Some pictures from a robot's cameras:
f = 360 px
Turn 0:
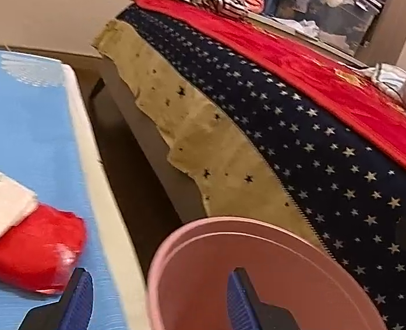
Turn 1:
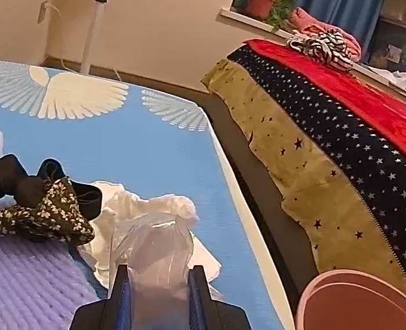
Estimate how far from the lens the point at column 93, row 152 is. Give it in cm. 41.3 cm
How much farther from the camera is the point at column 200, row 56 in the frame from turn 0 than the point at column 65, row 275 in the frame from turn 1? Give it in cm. 43.4 cm
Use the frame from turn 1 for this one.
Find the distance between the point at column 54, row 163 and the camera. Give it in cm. 29.4 cm
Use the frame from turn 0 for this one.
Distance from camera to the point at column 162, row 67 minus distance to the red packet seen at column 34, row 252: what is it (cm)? 59.5 cm
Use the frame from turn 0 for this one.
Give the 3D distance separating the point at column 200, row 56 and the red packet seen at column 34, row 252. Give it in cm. 54.4 cm
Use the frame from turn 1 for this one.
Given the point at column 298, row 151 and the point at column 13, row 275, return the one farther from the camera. the point at column 298, row 151
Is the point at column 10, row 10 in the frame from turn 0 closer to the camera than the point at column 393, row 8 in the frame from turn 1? yes
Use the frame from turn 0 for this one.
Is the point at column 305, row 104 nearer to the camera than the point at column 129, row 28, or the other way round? the point at column 305, row 104
